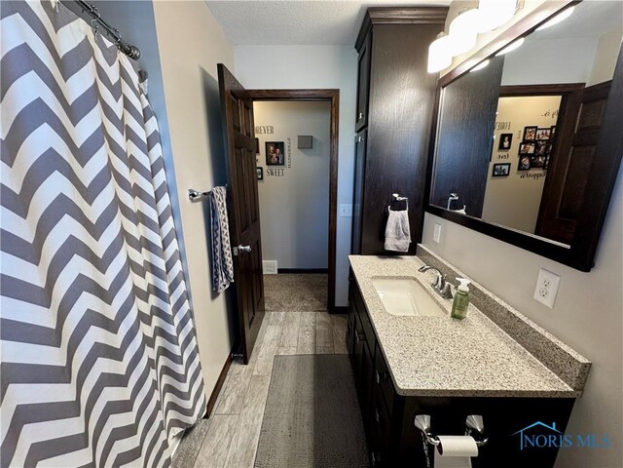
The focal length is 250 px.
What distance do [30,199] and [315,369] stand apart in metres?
1.86

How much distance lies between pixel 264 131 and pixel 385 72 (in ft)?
6.16

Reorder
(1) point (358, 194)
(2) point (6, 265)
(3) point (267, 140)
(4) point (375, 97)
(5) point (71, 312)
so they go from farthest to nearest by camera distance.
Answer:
(3) point (267, 140) → (1) point (358, 194) → (4) point (375, 97) → (5) point (71, 312) → (2) point (6, 265)

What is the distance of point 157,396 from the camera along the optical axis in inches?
43.1

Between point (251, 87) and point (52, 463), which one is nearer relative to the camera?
point (52, 463)

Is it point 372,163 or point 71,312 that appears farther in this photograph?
point 372,163

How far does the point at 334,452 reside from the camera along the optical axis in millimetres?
1341

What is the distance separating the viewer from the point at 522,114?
97cm

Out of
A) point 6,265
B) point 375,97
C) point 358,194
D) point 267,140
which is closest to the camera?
point 6,265

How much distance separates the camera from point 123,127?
0.91 metres

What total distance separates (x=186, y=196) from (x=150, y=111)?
1.34ft

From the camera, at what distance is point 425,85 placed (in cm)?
162

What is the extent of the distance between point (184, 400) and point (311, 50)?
258cm

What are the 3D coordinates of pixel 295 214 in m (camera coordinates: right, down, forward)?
(-0.22, -0.27, 3.40)

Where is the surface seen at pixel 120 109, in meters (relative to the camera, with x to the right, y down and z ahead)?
(-0.69, -0.45, 0.89)

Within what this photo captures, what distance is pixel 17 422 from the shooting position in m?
0.62

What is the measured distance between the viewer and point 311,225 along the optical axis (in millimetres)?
3451

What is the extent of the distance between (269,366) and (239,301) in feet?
1.94

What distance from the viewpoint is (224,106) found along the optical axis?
1.48 metres

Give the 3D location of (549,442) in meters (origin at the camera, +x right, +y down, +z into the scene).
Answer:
(0.77, 0.68, 0.80)

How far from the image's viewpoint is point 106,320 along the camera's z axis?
0.83 m

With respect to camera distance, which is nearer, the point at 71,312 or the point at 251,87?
the point at 71,312

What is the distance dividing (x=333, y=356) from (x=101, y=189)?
1.89 meters
